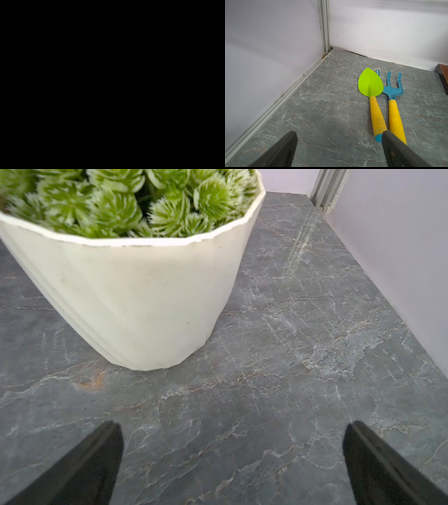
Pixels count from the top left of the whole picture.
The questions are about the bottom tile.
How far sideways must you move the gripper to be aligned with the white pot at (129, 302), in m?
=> Estimate: 0.046 m left.
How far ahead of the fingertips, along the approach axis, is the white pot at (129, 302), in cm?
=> About 3.2 cm, forward only.
